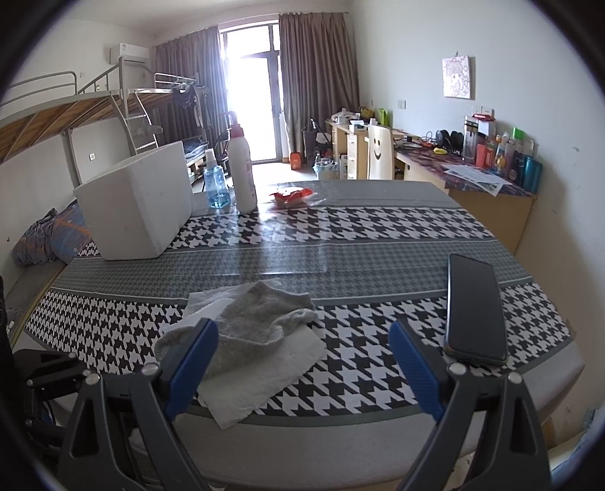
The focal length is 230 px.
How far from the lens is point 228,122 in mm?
3168

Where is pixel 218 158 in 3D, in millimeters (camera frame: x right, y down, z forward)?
(-1161, -1362, 2845)

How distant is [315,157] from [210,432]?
3.145 meters

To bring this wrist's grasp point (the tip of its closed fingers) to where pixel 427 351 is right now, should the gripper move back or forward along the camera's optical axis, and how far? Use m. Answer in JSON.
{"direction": "back", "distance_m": 0.044}

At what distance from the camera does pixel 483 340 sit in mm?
164

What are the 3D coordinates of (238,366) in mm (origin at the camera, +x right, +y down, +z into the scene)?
(-52, 89, 169)

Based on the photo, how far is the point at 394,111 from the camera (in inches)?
76.96

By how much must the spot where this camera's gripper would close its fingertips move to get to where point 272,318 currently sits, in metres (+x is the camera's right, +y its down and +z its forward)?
(-0.029, 0.020, 0.078)

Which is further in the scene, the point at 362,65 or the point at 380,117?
the point at 362,65

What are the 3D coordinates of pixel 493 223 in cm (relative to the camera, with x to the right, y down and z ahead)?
(69.9, -12.3, 63.3)

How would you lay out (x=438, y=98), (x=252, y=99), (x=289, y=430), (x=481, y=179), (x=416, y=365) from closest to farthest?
1. (x=416, y=365)
2. (x=289, y=430)
3. (x=481, y=179)
4. (x=438, y=98)
5. (x=252, y=99)

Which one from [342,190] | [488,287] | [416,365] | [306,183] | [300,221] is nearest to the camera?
[416,365]

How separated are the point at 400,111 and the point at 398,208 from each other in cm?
209.2

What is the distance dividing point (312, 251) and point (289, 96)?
145.46 inches

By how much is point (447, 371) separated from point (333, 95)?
156.12 inches

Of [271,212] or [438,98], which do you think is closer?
[271,212]

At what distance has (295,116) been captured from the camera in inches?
125.88

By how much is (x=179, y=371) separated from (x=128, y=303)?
0.265 m

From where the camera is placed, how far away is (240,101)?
10.276 feet

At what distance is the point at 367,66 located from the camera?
7.589ft

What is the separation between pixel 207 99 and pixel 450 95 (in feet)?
11.287

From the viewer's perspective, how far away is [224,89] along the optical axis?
2.844 metres

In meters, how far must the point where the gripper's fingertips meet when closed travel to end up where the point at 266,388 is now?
0.082

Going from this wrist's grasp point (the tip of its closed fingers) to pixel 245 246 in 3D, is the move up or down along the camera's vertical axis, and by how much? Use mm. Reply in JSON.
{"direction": "up", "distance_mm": 52}

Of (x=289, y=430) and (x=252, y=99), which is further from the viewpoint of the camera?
(x=252, y=99)

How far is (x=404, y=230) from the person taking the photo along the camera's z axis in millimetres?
357

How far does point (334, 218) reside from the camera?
1.311 ft
